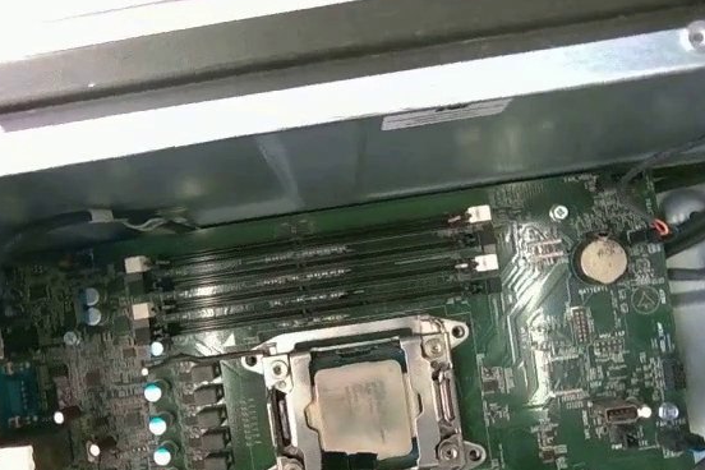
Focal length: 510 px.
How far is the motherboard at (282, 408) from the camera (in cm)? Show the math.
Real span ~ 29.7 cm
Edges: (8, 434), (682, 372)
Apparent span = sqrt((682 - 8)**2 + (434 - 372)**2) = 677 px
Distance from the camera = focal length * real span / apparent span = 510 * 29.7 / 677 = 22.4 cm
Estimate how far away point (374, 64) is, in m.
0.081
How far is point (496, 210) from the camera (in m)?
0.227
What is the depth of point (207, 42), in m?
0.081
